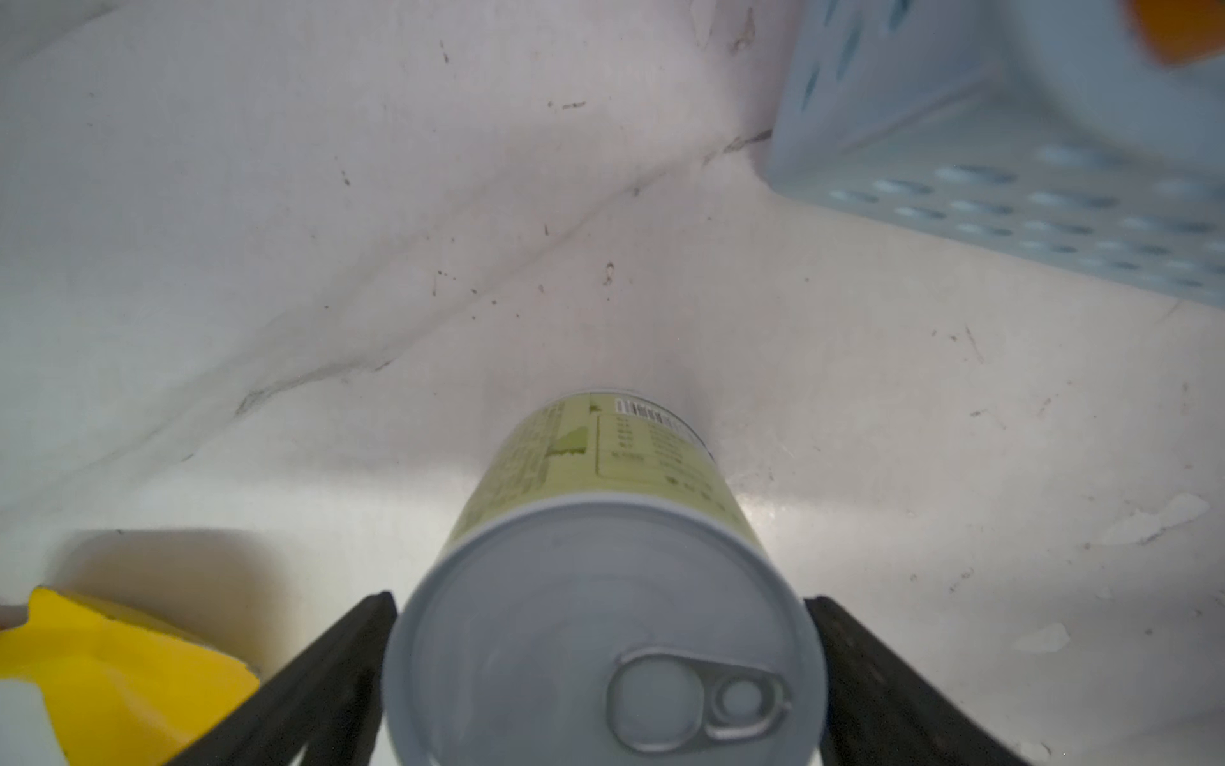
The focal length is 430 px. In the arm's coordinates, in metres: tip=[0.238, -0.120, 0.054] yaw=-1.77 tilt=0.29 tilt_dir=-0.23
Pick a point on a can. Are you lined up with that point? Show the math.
Can: at (606, 634)
Where the gripper would land: (602, 621)
Gap right in the image ≈ 0.001 m
Gap up in the image ≈ 0.015 m, after correcting for the viewing angle (in raw pixels, the point is below the landing spot)
Image right, in the arm's axes = (cos(yaw), sin(yaw)) = (cos(-1.77), sin(-1.77)) = (-0.198, -0.980)
Image up, in the arm's axes = (-sin(yaw), cos(yaw)) = (0.980, -0.198)
Move = gap right × image right + gap up × image up = 0.001 × (-0.198, -0.980) + 0.015 × (0.980, -0.198) = (0.015, -0.004) m
Target = tip + move = (0.238, -0.120) + (0.015, -0.004) = (0.253, -0.124) m
Length of the move = √(0.015² + (-0.004)²) = 0.016 m
Lined up (within 0.02 m)? 0.016 < 0.02, so yes
